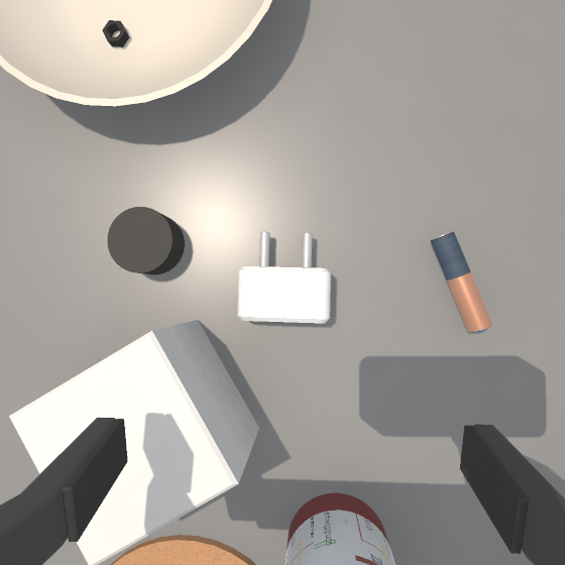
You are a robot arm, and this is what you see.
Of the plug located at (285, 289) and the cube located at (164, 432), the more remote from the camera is the plug.
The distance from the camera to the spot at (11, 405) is 7.8 inches.
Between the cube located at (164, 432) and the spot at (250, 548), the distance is 3.7 inches.
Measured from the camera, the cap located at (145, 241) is 7.0 inches away.
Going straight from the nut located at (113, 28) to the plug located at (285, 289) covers 5.8 inches.
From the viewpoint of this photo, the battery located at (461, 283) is 6.9 inches away.
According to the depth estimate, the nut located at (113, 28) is 7.6 inches from the camera.
